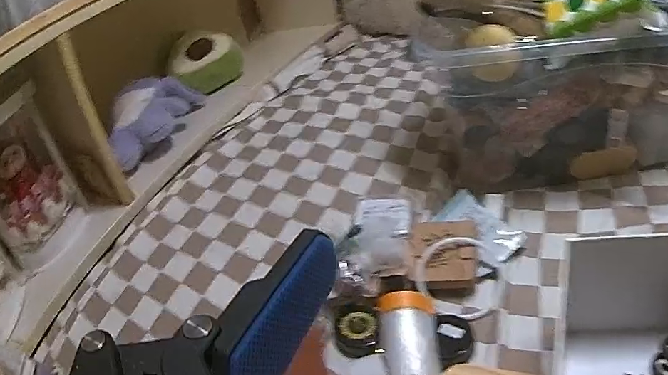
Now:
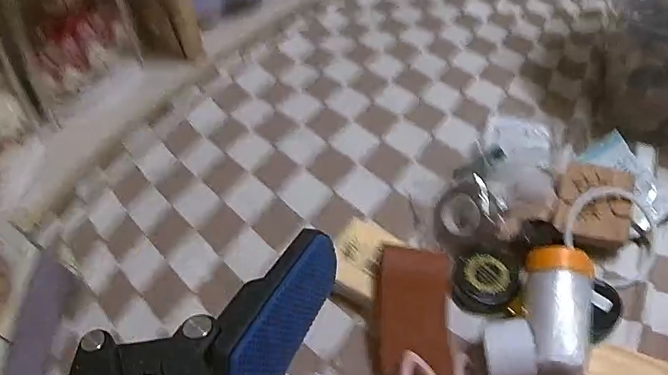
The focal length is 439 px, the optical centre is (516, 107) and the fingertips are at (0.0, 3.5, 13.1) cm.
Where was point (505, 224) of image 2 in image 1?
[368, 284]
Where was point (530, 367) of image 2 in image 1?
out of view
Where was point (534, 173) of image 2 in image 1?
[388, 239]
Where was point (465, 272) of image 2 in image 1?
[340, 326]
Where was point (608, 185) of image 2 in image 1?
[452, 236]
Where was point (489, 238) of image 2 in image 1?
[358, 297]
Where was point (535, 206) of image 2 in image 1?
[393, 266]
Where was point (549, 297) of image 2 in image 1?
[393, 332]
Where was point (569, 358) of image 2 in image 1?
out of view
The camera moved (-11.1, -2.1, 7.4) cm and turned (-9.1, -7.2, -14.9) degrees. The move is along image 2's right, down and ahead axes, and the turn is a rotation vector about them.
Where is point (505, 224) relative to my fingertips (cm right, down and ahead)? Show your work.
In image 1: (368, 284)
Lens distortion: too large to triangulate
Estimated depth ~ 33.2 cm
Right of the camera ~ -0.8 cm
Down from the camera ~ 9.0 cm
Offset = (right, down, depth) - fingertips = (-0.8, 9.0, 33.2) - (0.0, 3.5, 13.1) = (-0.8, 5.5, 20.1) cm
Would the fingertips close on that exact spot? no
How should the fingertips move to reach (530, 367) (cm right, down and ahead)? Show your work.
In image 1: out of view, so can't triangulate
Estimated depth ~ 23.0 cm
Right of the camera ~ 0.8 cm
Down from the camera ~ 15.6 cm
Offset = (right, down, depth) - fingertips = (0.8, 15.6, 23.0) - (0.0, 3.5, 13.1) = (0.8, 12.1, 9.9) cm
Would the fingertips close on that exact spot? no
